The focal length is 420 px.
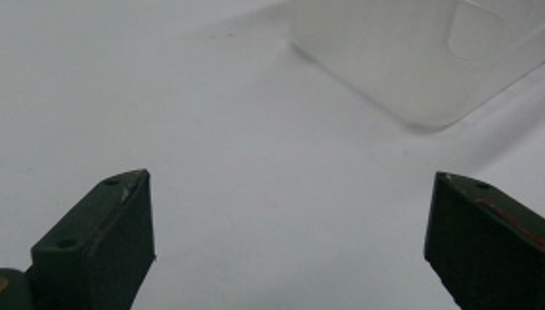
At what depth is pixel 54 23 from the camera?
311mm

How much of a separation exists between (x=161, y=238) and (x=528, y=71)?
25.1cm

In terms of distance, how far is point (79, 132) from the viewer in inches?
9.05

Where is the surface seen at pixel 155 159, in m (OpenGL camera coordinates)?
(-0.062, -0.003, -0.218)

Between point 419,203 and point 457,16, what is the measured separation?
0.329ft

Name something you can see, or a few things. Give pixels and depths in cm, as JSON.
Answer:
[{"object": "tray", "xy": [421, 31], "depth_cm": 20.0}]

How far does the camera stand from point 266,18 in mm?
325

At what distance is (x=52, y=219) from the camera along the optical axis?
0.621 feet

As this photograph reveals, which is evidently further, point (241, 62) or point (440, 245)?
point (241, 62)

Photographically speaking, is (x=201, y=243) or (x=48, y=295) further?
(x=201, y=243)

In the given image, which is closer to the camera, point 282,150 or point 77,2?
point 282,150

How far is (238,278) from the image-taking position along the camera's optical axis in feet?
0.57

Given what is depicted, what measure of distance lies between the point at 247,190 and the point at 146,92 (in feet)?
0.33

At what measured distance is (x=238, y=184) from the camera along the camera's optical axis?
0.21 m

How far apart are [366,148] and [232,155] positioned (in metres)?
0.07

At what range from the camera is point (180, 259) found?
0.18m

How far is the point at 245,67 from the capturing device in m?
0.28

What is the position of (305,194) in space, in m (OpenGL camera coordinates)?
(0.016, -0.020, -0.206)
